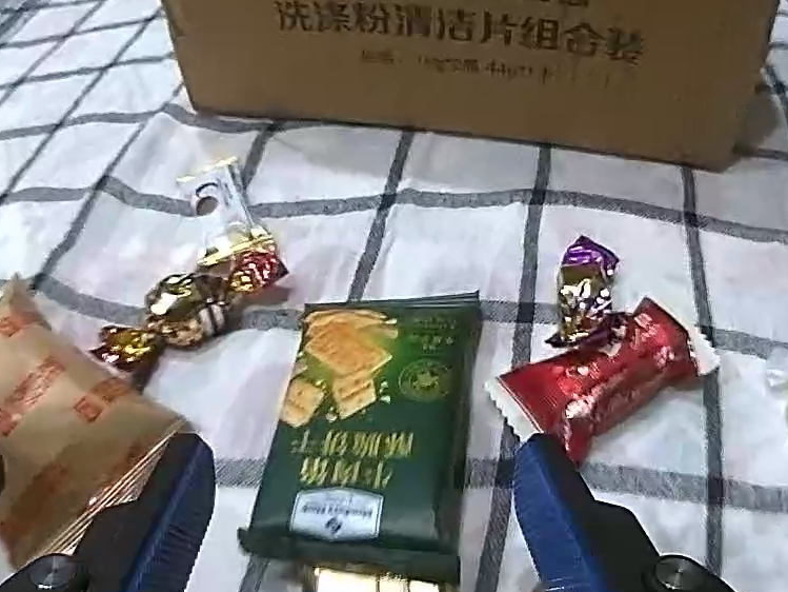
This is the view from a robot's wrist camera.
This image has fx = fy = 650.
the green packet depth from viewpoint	6 in
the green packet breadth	2 in
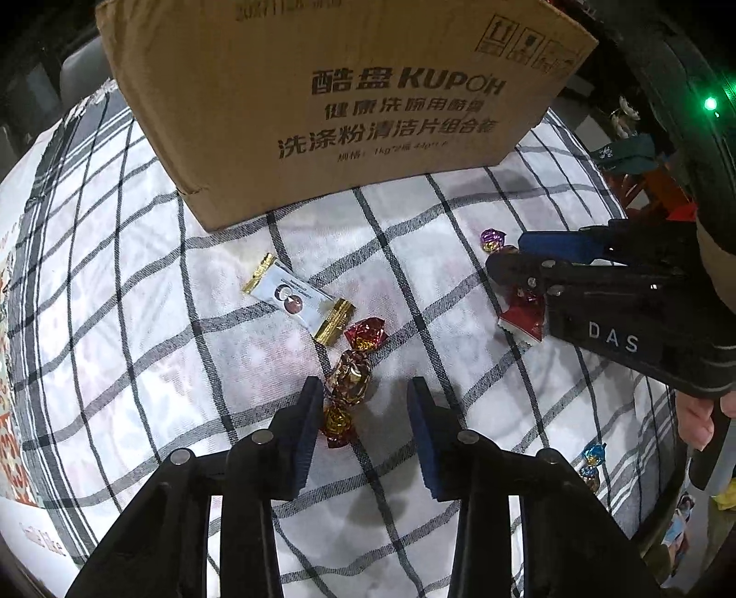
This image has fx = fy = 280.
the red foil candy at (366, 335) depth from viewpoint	6 in
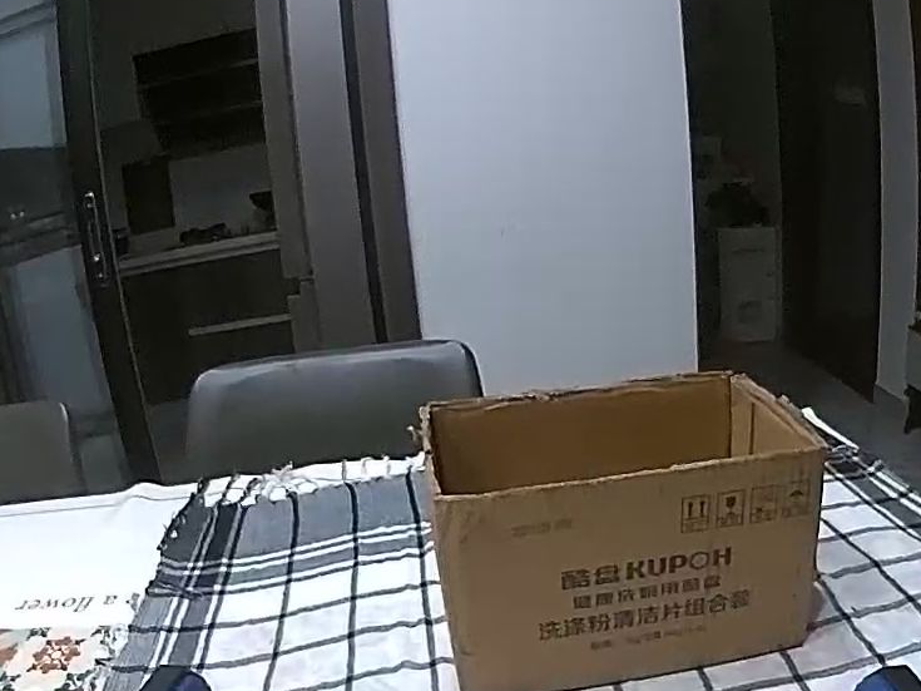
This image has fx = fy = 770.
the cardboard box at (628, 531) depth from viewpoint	17 in
